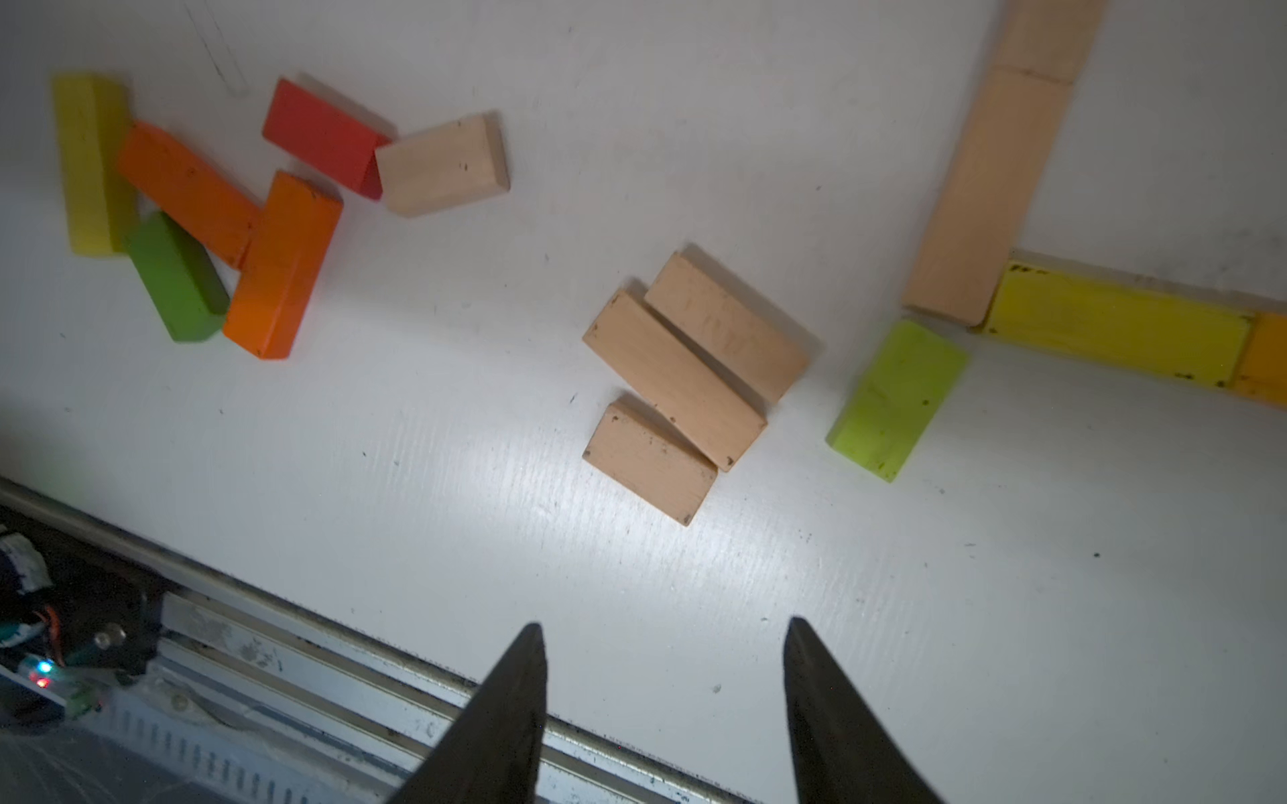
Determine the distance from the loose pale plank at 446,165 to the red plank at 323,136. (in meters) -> Around 0.065 m, point to point.
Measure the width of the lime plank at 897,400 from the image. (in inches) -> That'd be about 1.3 in.
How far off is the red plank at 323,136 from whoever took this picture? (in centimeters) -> 22.4 cm from the camera.
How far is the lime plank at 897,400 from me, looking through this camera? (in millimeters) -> I'd say 194 mm.
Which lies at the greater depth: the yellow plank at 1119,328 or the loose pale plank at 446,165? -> It would be the loose pale plank.
